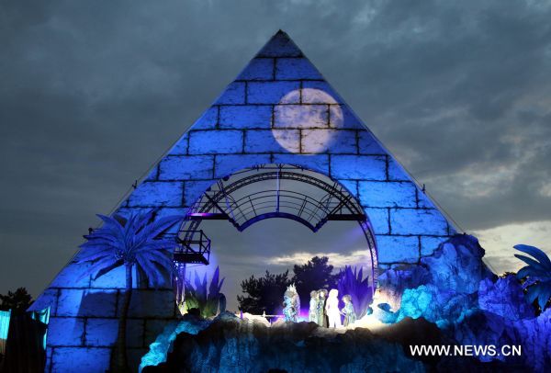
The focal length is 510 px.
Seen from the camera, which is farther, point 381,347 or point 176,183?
point 176,183

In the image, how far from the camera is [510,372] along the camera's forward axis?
36.2 feet

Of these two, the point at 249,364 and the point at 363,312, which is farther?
the point at 363,312

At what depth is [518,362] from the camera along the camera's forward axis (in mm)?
12078

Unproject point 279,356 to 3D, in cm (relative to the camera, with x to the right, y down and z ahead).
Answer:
(9, 386, 1156)

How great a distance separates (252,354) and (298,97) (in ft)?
27.4

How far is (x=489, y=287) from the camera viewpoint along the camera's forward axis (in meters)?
13.3

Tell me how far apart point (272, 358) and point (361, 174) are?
6523 mm

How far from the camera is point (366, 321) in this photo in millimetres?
13039

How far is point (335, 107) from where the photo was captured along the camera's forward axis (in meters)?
16.3

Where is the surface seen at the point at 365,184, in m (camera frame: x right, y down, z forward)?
(2.76, -0.07, 15.59)

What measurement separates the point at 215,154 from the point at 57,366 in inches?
296

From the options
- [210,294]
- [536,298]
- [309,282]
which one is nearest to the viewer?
[536,298]

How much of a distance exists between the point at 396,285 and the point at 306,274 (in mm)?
36004

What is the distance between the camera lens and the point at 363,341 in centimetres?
1155

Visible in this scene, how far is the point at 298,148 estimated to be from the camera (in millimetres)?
15875

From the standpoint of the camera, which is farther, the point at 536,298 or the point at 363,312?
the point at 363,312

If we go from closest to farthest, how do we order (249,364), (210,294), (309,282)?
(249,364)
(210,294)
(309,282)

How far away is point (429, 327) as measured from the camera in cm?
1202

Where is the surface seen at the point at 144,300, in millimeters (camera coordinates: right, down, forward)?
(-3773, 3296, 14703)

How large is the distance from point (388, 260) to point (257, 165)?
4946 millimetres

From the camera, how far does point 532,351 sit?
40.5ft

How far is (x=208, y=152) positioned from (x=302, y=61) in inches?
175
